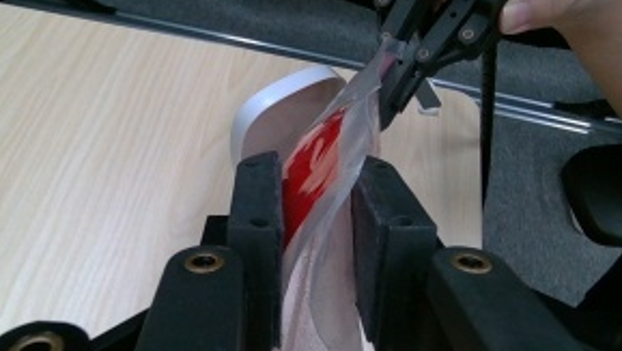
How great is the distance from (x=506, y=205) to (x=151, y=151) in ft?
3.15

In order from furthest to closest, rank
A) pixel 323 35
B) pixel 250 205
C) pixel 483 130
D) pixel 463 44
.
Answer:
pixel 323 35
pixel 483 130
pixel 463 44
pixel 250 205

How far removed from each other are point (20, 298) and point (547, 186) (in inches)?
46.74

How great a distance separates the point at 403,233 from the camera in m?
0.08

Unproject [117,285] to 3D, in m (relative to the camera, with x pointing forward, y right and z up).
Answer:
(0.354, -0.152, -0.086)

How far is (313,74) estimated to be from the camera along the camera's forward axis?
248mm

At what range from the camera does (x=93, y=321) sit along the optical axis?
1.104 feet

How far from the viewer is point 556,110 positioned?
52.57 inches

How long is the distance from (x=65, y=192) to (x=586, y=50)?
419 mm

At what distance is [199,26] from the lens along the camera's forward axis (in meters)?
1.39

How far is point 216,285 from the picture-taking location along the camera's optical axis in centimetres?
7.1

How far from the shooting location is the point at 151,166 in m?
0.41

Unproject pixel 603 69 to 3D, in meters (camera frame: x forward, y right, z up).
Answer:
(0.348, 0.208, 0.075)

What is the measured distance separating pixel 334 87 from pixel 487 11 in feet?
0.28

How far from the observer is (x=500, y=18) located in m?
0.25

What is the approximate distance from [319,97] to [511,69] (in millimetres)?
1306

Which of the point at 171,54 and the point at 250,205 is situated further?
the point at 171,54

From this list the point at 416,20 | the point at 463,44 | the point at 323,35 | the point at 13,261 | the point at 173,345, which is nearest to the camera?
the point at 173,345

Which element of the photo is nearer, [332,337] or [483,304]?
[483,304]

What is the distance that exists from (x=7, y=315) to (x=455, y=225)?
1.212 feet

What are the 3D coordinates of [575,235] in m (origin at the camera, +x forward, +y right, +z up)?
(1.137, 0.625, -0.144)

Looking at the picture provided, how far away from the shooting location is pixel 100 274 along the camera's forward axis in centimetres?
35.6

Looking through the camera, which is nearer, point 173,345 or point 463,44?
point 173,345
